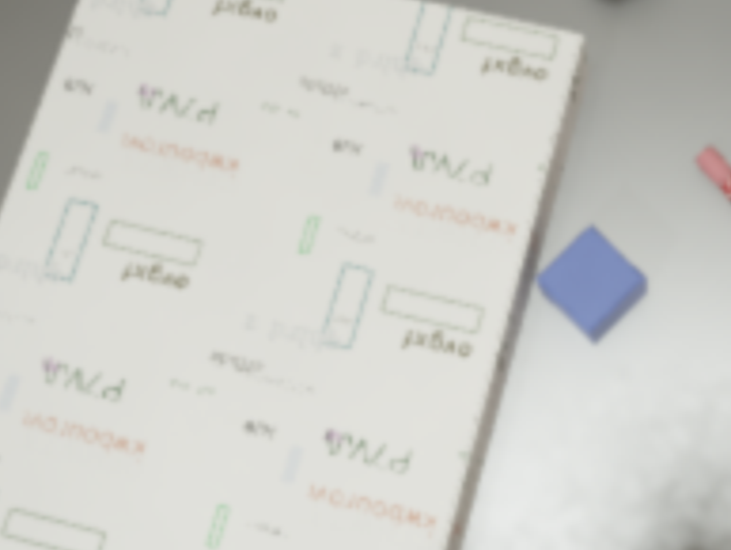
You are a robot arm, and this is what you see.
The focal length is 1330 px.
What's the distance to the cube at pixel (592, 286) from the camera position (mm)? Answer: 364 mm.
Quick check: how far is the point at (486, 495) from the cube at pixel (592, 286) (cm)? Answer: 6.8 cm.
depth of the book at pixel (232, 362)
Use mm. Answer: 376 mm.
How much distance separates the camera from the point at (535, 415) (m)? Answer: 0.382 m.
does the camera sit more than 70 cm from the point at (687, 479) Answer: No.
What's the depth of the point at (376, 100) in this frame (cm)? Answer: 38.4 cm.
